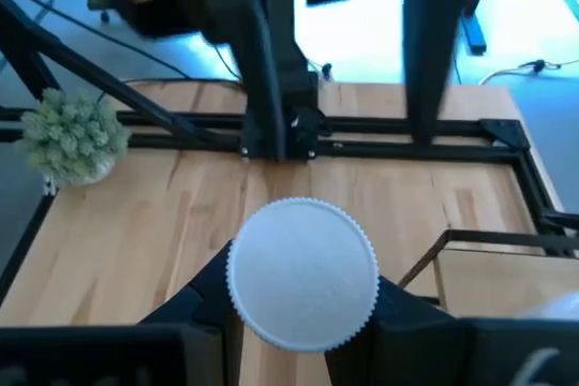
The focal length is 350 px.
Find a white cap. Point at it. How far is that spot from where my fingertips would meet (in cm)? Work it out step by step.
Where the fingertips would meet: at (280, 252), depth: about 10.9 cm
White cap: at (301, 263), depth: about 6.2 cm
Ahead = object depth - fingertip depth = 6.2 - 10.9 = -4.7 cm
Right of the fingertips: about -0.1 cm
Down from the fingertips: about -0.6 cm
Distance = sqrt(ahead^2 + right^2 + down^2) = sqrt((-4.7)^2 + (-0.1)^2 + (-0.6)^2) = 4.7 cm
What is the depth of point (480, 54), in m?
1.957
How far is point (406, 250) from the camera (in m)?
0.475
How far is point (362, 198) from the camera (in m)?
0.525
